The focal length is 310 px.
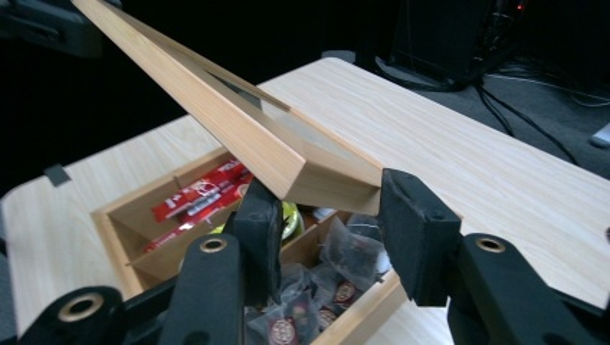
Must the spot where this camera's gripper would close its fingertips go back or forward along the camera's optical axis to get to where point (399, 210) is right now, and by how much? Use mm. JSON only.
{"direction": "back", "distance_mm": 31}

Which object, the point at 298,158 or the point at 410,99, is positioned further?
the point at 410,99

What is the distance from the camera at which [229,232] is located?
0.077 meters

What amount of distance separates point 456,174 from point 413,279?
0.371 metres

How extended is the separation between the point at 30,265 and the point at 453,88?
6.126ft

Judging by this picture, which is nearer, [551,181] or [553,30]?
[551,181]

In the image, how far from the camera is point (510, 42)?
5.944 feet

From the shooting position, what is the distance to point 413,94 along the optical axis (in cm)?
54.5

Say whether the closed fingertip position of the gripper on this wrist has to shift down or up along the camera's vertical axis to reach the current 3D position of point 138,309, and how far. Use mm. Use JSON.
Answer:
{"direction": "down", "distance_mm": 20}

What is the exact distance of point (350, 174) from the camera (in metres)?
0.087

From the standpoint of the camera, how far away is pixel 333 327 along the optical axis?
205mm

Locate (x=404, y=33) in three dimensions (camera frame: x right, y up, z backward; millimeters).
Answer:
(544, 750, -1686)

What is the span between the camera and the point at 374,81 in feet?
1.910

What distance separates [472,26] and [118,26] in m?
1.687

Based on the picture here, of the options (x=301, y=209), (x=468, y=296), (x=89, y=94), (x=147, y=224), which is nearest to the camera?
(x=468, y=296)

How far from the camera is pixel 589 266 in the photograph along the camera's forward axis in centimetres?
30.7

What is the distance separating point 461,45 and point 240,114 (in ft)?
5.778

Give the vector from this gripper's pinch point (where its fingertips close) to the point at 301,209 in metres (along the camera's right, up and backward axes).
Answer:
(-0.012, -0.028, -0.183)

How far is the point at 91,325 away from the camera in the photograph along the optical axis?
0.051 m

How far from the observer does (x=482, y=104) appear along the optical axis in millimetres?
1625

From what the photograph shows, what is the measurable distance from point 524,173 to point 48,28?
1.615 feet

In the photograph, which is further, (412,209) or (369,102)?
(369,102)

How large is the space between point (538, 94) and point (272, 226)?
2088 mm

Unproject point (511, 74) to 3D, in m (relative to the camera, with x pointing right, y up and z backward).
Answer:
(1.213, 0.575, -1.818)

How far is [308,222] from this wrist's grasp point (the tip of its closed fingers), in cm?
19.7

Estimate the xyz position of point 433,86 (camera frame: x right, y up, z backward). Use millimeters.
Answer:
(714, 471, -1721)

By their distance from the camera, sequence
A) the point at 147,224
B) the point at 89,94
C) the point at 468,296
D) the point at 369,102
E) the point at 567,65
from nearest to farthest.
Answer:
the point at 468,296, the point at 147,224, the point at 369,102, the point at 89,94, the point at 567,65
